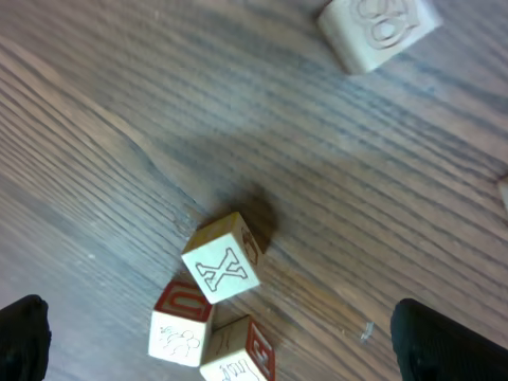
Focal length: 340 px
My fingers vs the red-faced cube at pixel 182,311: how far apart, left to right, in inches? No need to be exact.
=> 1 left
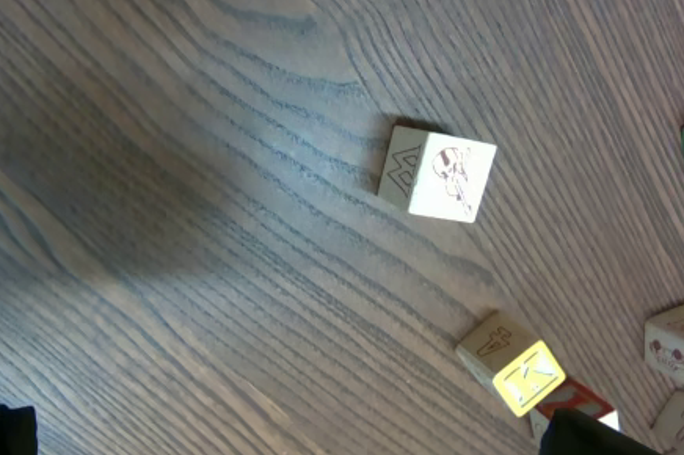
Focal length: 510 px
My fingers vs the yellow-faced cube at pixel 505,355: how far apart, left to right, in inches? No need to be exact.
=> 4 right
